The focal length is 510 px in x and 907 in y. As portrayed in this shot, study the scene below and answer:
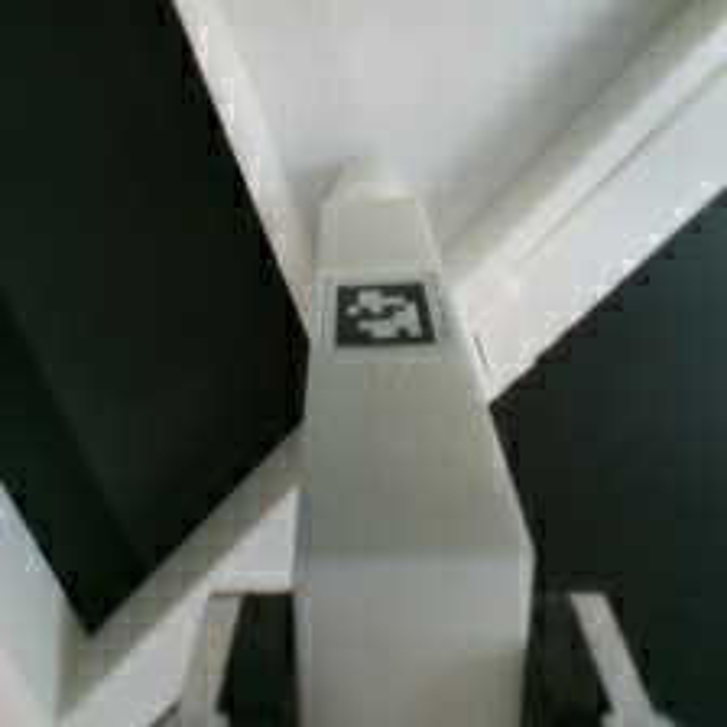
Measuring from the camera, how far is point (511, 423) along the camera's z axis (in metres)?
0.215

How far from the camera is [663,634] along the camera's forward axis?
0.242m

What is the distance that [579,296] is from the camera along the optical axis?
0.571 feet

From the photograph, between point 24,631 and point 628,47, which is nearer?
point 628,47

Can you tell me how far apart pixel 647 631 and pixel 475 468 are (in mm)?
210

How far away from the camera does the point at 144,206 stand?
0.190 meters

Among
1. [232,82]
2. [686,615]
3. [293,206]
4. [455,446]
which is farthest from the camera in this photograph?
[686,615]

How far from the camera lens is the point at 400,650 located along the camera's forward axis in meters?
0.069

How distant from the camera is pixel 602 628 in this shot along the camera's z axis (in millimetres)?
79

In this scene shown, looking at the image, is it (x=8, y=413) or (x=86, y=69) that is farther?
(x=8, y=413)

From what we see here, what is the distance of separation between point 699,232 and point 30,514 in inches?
10.93

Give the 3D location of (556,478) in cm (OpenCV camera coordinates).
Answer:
(8.1, 2.9, 22.1)

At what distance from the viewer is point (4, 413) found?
20.4 cm

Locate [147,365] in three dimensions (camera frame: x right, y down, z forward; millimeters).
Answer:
(-87, 2, 203)

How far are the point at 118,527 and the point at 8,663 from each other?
0.047m

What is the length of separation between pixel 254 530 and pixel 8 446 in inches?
4.20

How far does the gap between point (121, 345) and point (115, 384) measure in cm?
1.0

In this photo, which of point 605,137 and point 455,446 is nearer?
point 455,446

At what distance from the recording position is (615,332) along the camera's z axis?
0.683 feet

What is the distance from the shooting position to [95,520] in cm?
21.6

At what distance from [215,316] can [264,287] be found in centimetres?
2.0

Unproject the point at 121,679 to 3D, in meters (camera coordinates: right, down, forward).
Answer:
(-0.095, 0.070, 0.198)

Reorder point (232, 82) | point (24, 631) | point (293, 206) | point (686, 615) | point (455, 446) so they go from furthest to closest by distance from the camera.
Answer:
point (686, 615), point (24, 631), point (293, 206), point (232, 82), point (455, 446)
